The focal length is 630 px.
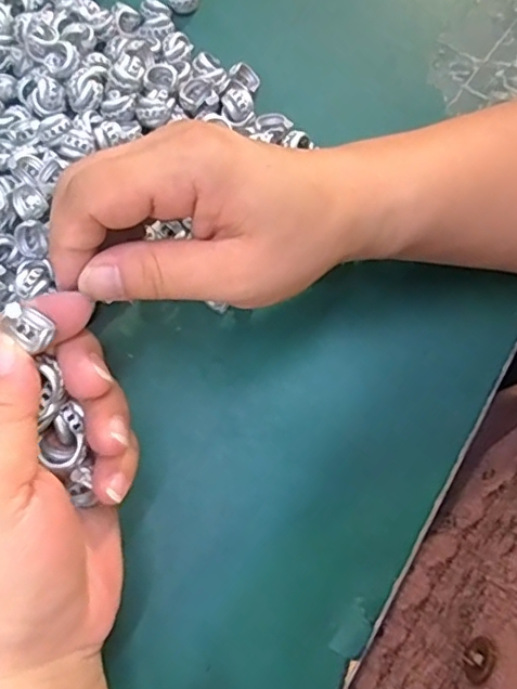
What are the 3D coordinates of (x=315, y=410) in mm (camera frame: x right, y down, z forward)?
(24, 28, 284)

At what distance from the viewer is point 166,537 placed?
26.5cm

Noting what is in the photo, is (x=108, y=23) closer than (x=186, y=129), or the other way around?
(x=186, y=129)

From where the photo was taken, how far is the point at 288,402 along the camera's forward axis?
0.283 metres

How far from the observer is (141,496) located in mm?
267

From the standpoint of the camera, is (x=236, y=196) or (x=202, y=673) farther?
(x=202, y=673)

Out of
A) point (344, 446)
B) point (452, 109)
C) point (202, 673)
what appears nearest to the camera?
point (202, 673)

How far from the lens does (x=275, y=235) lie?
0.678ft

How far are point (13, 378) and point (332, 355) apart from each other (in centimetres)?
14.6

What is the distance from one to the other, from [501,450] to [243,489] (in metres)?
0.118

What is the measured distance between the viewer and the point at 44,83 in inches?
11.55

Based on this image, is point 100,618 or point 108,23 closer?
point 100,618

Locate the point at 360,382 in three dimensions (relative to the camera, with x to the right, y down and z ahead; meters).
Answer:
(0.045, 0.016, 0.288)

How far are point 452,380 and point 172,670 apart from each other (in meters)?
0.163

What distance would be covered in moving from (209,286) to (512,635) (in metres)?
0.135

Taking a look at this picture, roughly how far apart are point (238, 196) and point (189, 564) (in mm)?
152

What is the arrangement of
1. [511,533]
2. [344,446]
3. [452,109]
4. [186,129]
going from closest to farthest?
[186,129] < [511,533] < [344,446] < [452,109]

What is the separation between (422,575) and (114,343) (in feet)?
0.527

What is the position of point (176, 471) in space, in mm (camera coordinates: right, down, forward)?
(-35, 53, 272)

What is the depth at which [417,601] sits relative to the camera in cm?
26.1

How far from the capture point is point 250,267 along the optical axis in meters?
0.207

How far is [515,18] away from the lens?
34.1 cm

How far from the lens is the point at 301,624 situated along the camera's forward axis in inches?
10.24
